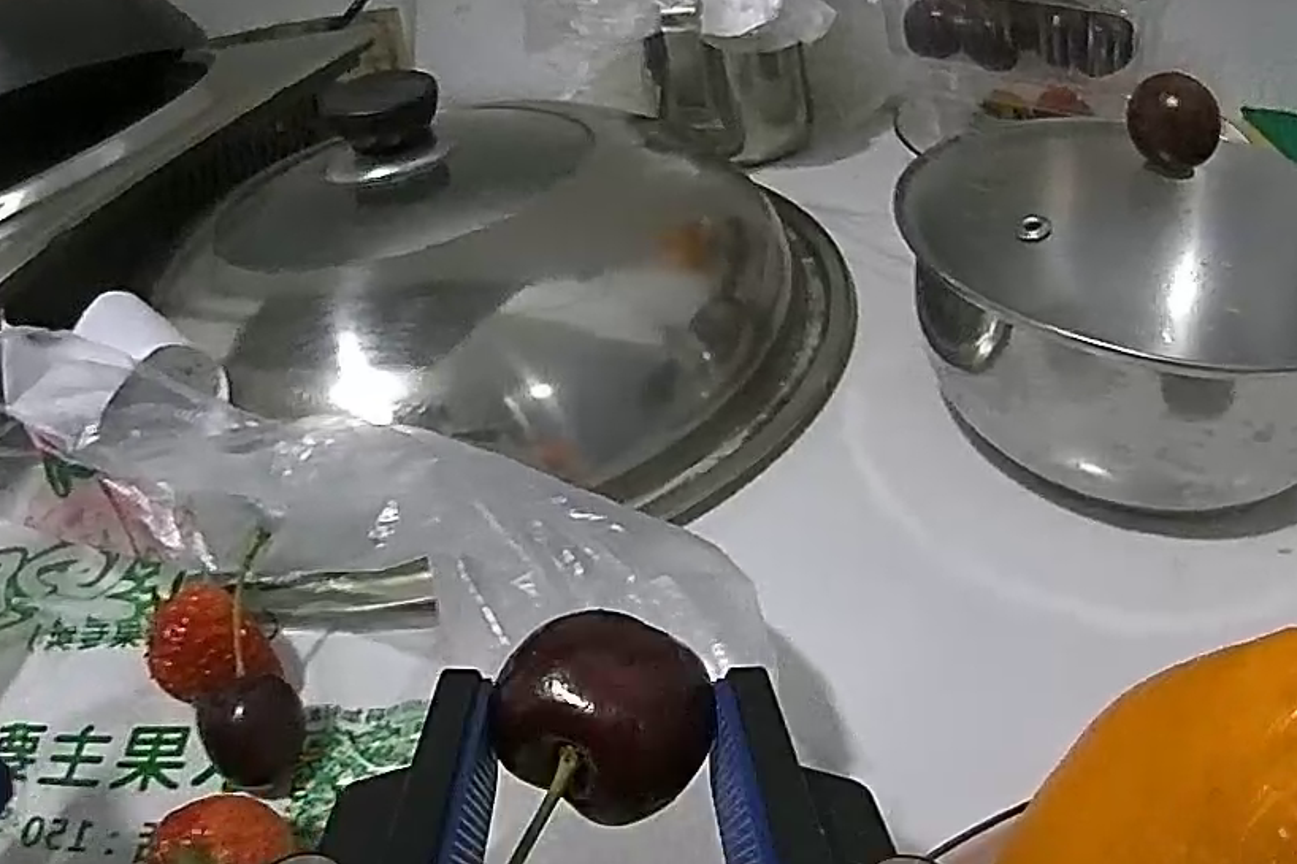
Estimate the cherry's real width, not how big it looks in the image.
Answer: A grasp on the cherry requires a jaw opening of about 2.6 cm.
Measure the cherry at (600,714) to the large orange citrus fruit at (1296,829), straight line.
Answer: Measured in 3D, the distance from the cherry to the large orange citrus fruit is 8.3 cm.
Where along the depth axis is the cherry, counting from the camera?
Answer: The cherry appears at a camera distance of 11.0 cm.
